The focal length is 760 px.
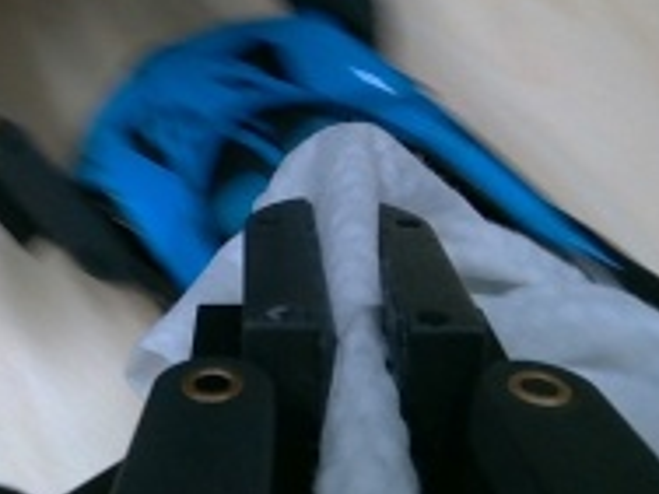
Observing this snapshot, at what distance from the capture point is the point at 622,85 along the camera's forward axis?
0.593ft

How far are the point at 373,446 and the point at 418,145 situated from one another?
0.271ft

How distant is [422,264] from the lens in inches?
3.49

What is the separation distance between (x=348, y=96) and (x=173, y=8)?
0.067m

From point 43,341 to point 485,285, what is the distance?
8.9 cm

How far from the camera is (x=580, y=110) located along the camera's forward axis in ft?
0.584

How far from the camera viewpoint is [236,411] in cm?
6.6

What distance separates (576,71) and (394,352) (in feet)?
0.409

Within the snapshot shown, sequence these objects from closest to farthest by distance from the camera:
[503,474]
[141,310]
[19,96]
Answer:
[503,474]
[141,310]
[19,96]

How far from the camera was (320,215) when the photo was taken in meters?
0.103

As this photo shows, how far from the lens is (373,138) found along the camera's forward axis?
12.3cm

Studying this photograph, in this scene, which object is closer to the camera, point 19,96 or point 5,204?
point 5,204

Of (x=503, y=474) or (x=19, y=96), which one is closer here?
(x=503, y=474)

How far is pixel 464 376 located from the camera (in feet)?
0.250

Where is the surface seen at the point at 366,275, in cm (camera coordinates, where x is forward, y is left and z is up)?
(9.3, -0.4, -0.3)

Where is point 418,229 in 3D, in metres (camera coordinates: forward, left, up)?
(0.097, -0.011, 0.002)

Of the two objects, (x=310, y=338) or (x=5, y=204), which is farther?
(x=5, y=204)

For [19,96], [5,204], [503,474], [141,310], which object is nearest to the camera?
[503,474]

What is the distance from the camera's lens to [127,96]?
0.502 feet

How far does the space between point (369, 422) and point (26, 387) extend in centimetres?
9.6

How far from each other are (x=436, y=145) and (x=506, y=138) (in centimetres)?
3.6

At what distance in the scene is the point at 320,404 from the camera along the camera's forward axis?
77mm

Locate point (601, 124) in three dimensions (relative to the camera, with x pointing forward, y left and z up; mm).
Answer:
(176, -60, 28)
